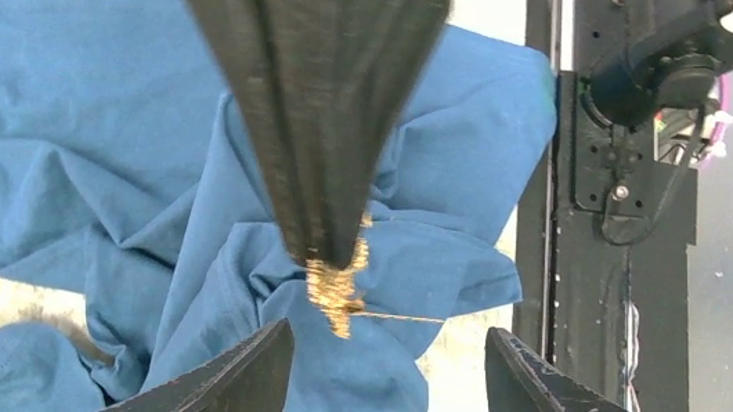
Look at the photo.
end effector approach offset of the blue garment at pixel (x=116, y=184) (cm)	18.6
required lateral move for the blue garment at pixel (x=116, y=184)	left
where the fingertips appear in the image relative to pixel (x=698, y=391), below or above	above
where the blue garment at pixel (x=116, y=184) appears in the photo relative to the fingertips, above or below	above
